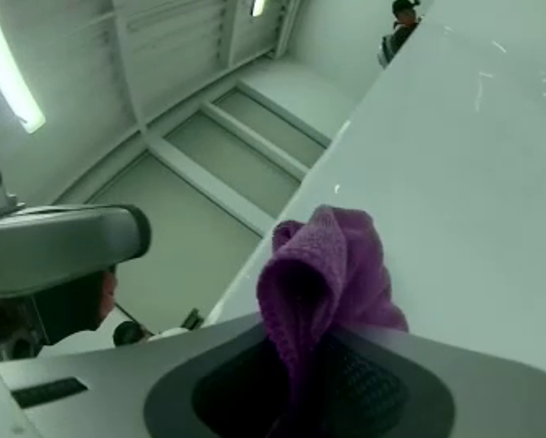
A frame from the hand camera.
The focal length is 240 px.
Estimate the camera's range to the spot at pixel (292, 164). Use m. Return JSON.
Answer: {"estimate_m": 3.242}
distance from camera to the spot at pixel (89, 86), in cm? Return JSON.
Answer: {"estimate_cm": 198.5}
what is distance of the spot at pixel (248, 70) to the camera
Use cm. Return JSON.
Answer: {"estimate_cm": 381.1}
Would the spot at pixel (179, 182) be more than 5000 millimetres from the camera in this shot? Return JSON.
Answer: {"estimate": false}
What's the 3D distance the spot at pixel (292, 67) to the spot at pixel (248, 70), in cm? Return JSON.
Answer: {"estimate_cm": 86.3}
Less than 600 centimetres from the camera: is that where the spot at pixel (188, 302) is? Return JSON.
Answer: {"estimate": true}
